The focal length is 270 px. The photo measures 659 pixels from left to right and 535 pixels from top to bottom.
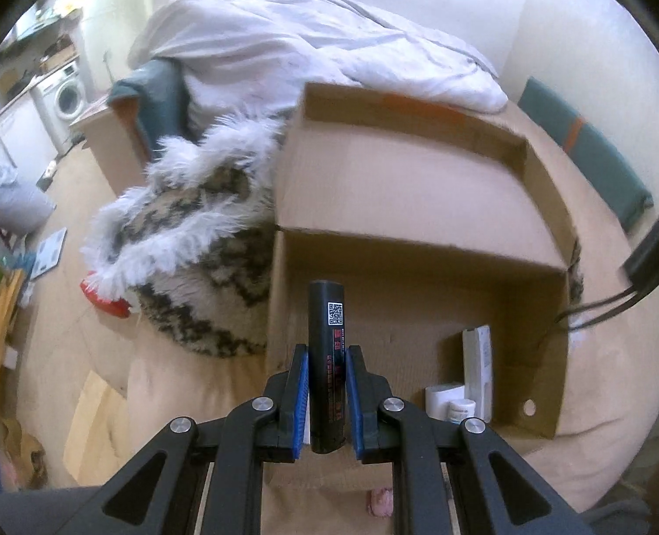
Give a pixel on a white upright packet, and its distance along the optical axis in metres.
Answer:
(478, 368), 0.226 metres

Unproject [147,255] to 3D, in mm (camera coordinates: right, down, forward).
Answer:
(-177, -14, 220)

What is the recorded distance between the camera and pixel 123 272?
8.70 inches

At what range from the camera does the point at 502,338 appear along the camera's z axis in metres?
0.273

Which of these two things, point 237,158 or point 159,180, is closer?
point 237,158

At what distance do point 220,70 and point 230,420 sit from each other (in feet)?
1.578

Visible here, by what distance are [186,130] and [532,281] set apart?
1.877 feet

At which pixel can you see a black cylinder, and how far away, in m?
(326, 368), 0.107 m

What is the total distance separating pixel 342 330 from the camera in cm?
11.6

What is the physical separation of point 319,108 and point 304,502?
1.346 ft

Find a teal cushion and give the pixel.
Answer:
[591, 149]

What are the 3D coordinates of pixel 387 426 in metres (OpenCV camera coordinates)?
(0.018, 0.048, 0.070)

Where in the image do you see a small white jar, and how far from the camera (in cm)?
[460, 409], 20.6 cm

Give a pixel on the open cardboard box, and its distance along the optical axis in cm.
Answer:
[417, 255], 20.1 cm

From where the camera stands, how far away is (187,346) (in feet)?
0.834

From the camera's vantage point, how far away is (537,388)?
0.676 feet

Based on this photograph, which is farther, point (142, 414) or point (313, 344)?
point (142, 414)

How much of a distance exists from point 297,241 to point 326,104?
6.86 inches

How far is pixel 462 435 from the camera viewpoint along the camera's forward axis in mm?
60

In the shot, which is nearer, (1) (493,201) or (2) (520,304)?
(1) (493,201)

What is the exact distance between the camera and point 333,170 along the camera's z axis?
21.5cm

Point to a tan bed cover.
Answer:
(605, 377)

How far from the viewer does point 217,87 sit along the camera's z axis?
34.5 cm
